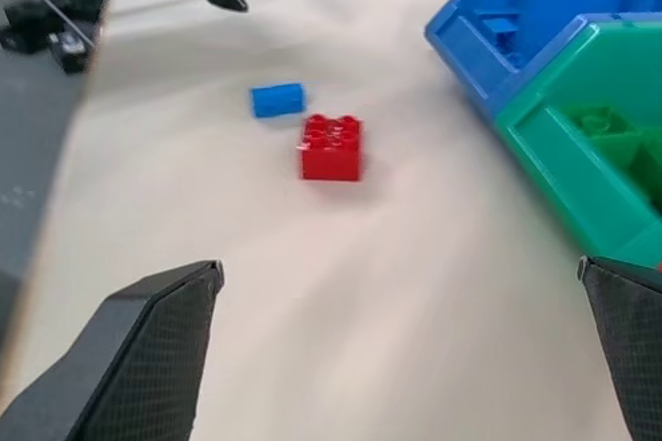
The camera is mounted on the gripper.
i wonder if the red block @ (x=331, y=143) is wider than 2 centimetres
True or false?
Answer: True
